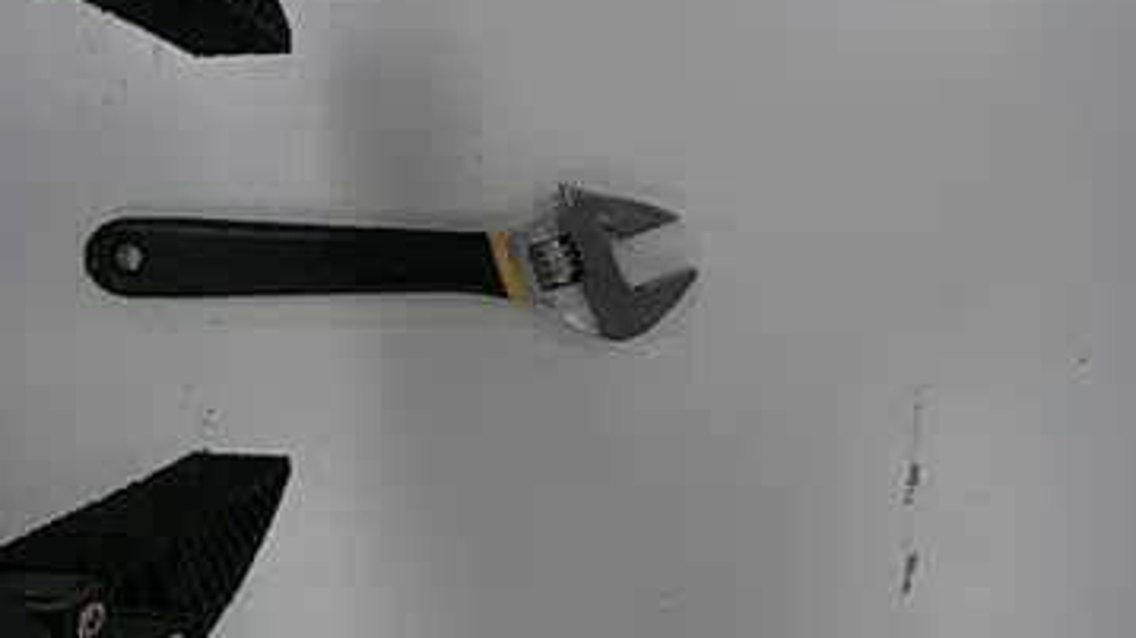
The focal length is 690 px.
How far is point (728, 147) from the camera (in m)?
0.234
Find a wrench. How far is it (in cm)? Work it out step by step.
Location: (544, 265)
Endpoints: (115, 219), (696, 272)
Size in pixels = √((696 − 115)² + (272 − 219)²) = 583 px
Actual size ≈ 18.6 cm
Depth = focal length × actual size / size in pixels = 690 × 18.6 / 583 = 22.0 cm
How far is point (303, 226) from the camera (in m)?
0.219
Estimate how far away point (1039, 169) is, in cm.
24.5
